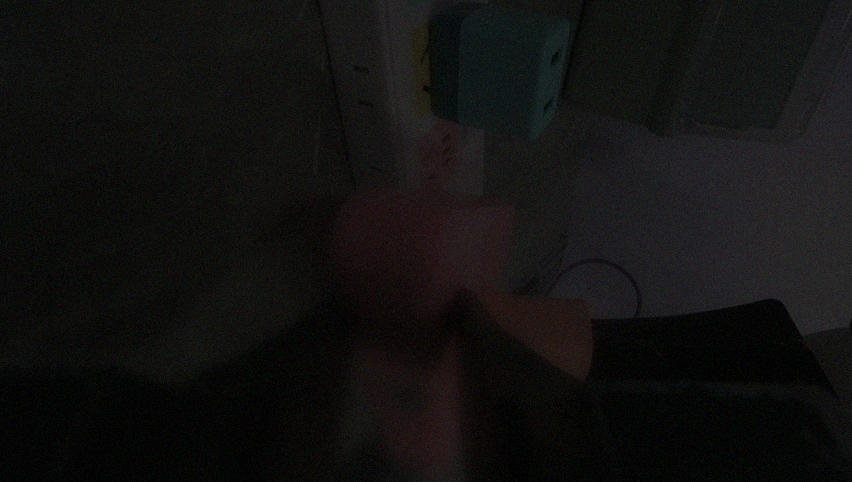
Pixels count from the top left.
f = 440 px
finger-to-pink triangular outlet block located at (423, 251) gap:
0.043 m
